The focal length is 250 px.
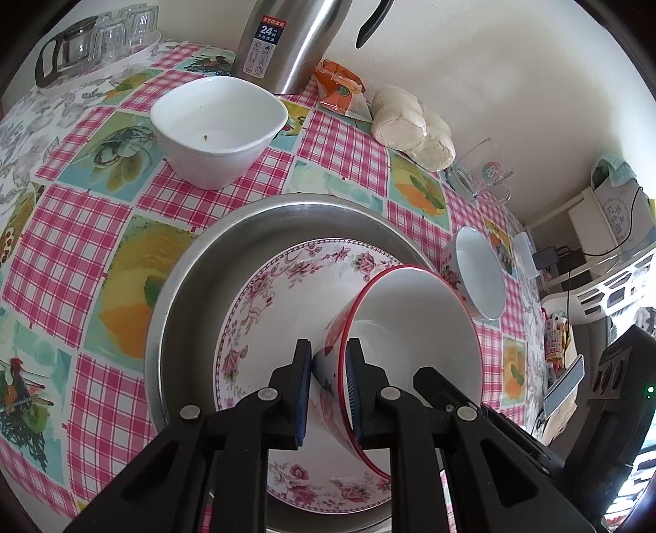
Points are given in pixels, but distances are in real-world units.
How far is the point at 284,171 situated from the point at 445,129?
29.3cm

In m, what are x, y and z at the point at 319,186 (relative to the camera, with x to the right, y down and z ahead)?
(-0.008, -0.101, 0.253)

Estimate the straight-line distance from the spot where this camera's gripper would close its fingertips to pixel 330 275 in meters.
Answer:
0.059

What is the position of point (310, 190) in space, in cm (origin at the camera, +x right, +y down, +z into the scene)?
(-1.7, -9.4, 24.5)

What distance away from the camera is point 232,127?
21.4cm

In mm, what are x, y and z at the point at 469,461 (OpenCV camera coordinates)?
(37, 47, 45)

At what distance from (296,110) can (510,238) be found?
0.524 m

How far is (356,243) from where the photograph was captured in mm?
173

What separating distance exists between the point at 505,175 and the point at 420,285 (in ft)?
1.233

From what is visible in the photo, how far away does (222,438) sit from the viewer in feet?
0.207

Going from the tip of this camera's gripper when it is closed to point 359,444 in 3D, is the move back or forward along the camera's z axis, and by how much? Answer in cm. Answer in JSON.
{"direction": "back", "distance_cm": 6.5}

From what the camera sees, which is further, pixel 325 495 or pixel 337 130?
pixel 337 130

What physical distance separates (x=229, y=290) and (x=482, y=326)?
0.333 metres

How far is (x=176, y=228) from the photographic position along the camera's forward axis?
0.173 meters

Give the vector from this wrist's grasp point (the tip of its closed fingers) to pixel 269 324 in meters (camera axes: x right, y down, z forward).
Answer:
(-0.034, -0.010, 0.014)

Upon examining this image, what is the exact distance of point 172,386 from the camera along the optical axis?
0.090m

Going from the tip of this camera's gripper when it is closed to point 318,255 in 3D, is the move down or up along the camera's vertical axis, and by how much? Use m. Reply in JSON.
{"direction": "up", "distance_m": 0.052}

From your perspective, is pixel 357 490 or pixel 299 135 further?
pixel 299 135

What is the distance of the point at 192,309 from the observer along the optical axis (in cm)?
10.8

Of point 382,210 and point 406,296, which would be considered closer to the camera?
point 406,296

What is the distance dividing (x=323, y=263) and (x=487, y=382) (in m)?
0.294

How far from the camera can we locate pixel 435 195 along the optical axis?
1.148 feet

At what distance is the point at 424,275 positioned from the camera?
0.133 meters

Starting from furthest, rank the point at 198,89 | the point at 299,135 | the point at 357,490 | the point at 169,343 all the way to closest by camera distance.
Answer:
the point at 299,135 → the point at 198,89 → the point at 357,490 → the point at 169,343

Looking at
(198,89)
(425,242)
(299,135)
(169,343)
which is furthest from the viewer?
(425,242)

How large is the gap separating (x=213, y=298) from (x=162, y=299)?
1.02 inches

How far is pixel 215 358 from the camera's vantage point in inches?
4.05
